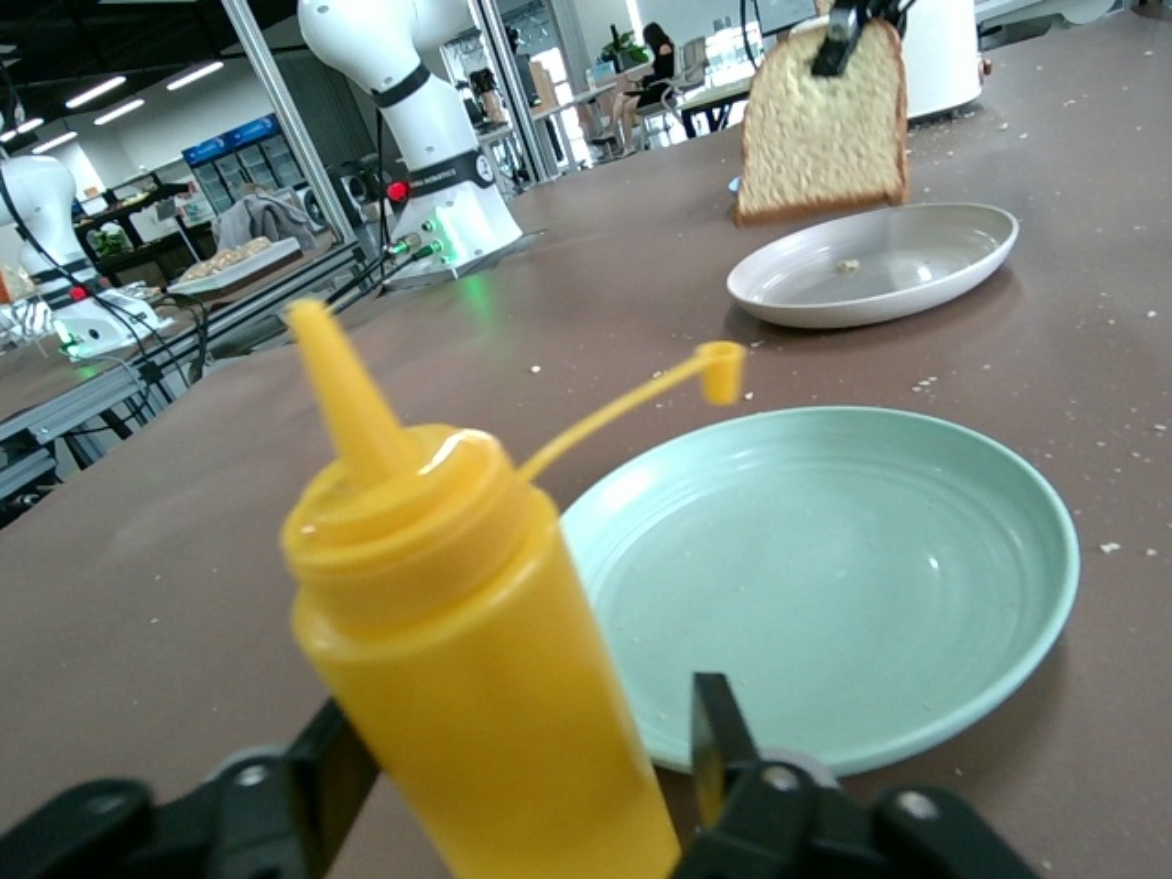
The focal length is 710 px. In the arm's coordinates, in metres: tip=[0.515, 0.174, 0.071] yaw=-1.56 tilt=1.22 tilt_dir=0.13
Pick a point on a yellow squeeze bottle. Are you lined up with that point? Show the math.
Yellow squeeze bottle: pixel (445, 623)
Going straight down, the gripper lands: below the image
Error right in the image ~ 0.011 m
Error up in the image ~ -0.042 m (as if seen from straight overhead; perspective puts the point's pixel above the landing spot)
Image right, in the arm's axes = (cos(yaw), sin(yaw)) = (cos(-1.56), sin(-1.56)) = (0.011, -1.000)
Image up, in the arm's axes = (-sin(yaw), cos(yaw)) = (1.000, 0.011)
Move = error right * image right + error up * image up = 0.011 * (0.011, -1.000) + (-0.042) * (1.000, 0.011) = (-0.042, -0.011) m
New position = tip + move = (0.515, 0.174) + (-0.042, -0.011) = (0.473, 0.163) m
Distance to move = sqrt((-0.042)**2 + (-0.011)**2) = 0.043 m
Lined up (within 0.02 m)? 0.043 >= 0.02, so no
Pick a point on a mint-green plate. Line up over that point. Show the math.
Mint-green plate: pixel (868, 566)
Going straight down, the gripper lands: below the image
Error right in the image ~ 0.100 m
Error up in the image ~ 0.100 m
Image right, in the arm's axes = (cos(yaw), sin(yaw)) = (cos(-1.56), sin(-1.56)) = (0.011, -1.000)
Image up, in the arm's axes = (-sin(yaw), cos(yaw)) = (1.000, 0.011)
Move = error right * image right + error up * image up = 0.100 * (0.011, -1.000) + 0.100 * (1.000, 0.011) = (0.101, -0.099) m
New position = tip + move = (0.515, 0.174) + (0.101, -0.099) = (0.616, 0.075) m
Distance to move = sqrt(0.101**2 + (-0.099)**2) = 0.141 m
Already lined up (within 0.02 m)? 0.141 >= 0.02, so no
